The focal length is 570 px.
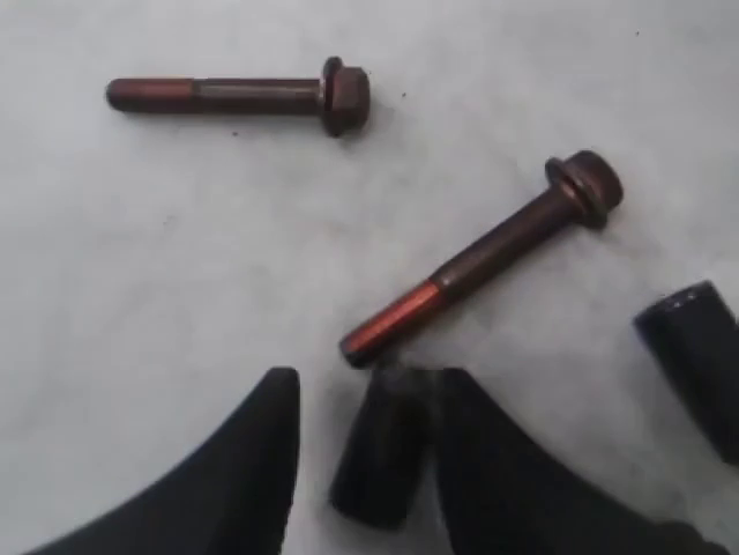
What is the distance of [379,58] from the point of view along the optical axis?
6.28 inches

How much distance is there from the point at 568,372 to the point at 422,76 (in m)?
0.087

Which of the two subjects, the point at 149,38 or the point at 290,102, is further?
the point at 149,38

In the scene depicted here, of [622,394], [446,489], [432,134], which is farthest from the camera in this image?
[432,134]

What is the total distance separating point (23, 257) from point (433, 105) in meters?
0.121

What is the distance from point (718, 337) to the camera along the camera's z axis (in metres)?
0.117

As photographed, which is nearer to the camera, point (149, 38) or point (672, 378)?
point (672, 378)

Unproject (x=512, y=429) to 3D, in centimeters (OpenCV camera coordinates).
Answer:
(2.3, 2.8, 9.1)

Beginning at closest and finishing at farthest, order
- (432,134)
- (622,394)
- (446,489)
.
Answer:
1. (446,489)
2. (622,394)
3. (432,134)

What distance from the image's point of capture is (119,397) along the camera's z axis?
0.479ft

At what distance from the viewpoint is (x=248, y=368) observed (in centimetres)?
14.4

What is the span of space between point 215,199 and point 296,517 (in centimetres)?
8.4

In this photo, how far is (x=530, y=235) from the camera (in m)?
0.133

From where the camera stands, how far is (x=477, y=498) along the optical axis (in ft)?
0.283

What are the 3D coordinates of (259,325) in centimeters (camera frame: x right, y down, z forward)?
(-2.9, 1.9, 14.6)

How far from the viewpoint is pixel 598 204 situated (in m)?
0.129

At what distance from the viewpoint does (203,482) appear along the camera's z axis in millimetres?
75

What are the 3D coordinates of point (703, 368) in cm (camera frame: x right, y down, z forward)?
(6.8, 2.4, 11.7)

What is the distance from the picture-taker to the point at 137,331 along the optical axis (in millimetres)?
150

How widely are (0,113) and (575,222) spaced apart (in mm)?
167

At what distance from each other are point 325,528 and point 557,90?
0.125 meters

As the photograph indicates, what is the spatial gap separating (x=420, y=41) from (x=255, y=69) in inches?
1.88
